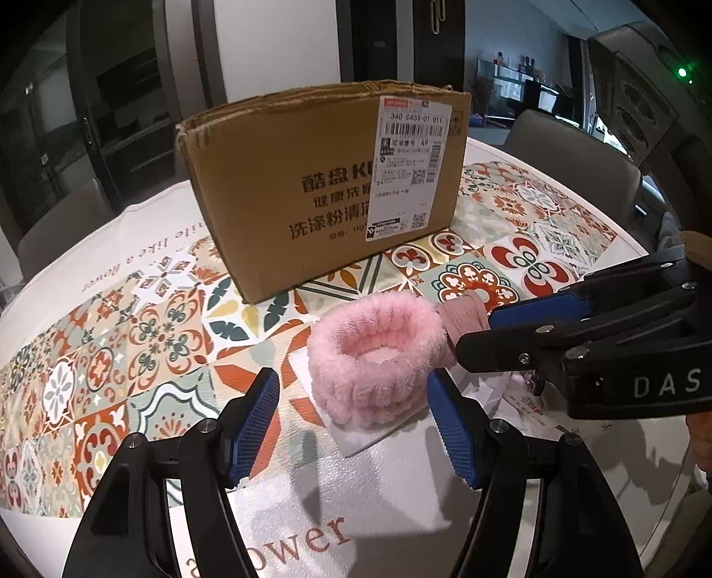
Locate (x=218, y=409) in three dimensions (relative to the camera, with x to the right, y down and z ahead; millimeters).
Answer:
(-94, 75, 164)

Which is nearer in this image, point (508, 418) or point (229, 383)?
point (508, 418)

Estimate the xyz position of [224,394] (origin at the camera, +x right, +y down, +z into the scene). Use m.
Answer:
(-0.091, 0.065, 0.172)

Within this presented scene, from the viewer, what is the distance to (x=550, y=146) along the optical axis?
0.429 m

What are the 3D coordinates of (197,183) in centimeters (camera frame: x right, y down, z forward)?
(-9.3, -7.2, 13.4)

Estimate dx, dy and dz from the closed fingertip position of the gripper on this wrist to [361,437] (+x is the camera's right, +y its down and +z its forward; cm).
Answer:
(0.5, 4.6, 2.0)

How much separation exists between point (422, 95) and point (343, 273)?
16.7 cm

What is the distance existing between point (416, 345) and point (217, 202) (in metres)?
0.144

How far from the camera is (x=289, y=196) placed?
0.561ft

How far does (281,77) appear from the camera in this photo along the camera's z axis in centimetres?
95.0

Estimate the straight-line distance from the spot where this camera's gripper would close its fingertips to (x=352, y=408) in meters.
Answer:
0.019

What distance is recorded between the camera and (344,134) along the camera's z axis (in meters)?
0.157

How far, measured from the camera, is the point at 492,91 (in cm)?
186.3

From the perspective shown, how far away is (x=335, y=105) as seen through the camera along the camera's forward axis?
138 millimetres

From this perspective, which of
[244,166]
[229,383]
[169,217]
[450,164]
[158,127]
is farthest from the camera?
[158,127]

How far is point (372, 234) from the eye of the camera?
0.235 meters

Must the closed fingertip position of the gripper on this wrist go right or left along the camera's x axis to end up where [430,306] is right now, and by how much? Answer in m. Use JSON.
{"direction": "right", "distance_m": 0.044}

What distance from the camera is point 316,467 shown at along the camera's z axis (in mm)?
140

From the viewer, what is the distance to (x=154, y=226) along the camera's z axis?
1.150ft

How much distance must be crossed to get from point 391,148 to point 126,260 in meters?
0.382

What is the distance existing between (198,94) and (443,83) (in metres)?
2.266

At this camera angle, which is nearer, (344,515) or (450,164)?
(344,515)

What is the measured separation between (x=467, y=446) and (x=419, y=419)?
0.310 ft

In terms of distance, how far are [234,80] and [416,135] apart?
1.273 metres

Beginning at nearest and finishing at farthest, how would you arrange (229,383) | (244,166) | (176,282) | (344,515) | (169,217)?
1. (344,515)
2. (244,166)
3. (229,383)
4. (176,282)
5. (169,217)

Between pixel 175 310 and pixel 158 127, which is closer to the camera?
pixel 175 310

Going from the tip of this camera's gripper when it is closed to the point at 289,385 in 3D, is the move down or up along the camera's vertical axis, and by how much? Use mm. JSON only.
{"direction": "down", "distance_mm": 21}
